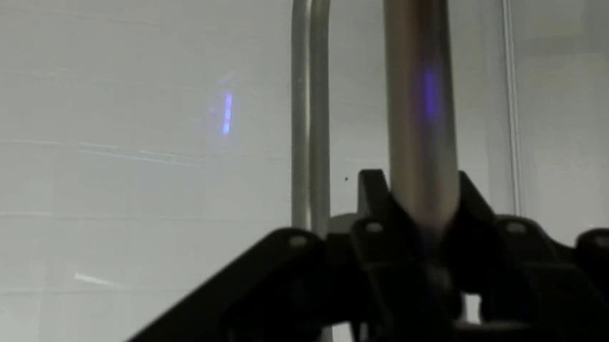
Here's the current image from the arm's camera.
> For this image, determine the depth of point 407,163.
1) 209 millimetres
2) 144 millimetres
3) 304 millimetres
2) 144 millimetres
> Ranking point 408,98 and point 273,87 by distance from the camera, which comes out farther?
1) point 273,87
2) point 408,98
1) point 273,87
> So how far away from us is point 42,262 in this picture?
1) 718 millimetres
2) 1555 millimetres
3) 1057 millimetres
1) 718 millimetres
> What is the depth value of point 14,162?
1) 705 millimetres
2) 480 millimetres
1) 705 millimetres
